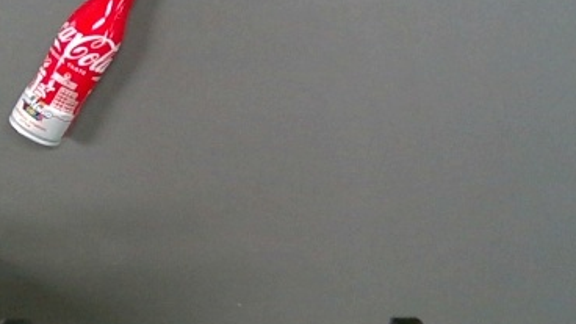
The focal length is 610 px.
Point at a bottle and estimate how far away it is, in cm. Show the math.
Position in the image: (85, 47)
Endpoints: (59, 34), (108, 65)
Size in the image = √((108 − 59)² + (65 − 34)²) = 58 px
True size ≈ 5.0 cm
Distance = focal length × true size ÷ size in the image = 610 × 5.0 ÷ 58 = 52.6 cm
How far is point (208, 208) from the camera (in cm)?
59.8
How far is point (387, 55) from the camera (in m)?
0.572
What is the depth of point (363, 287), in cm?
60.9
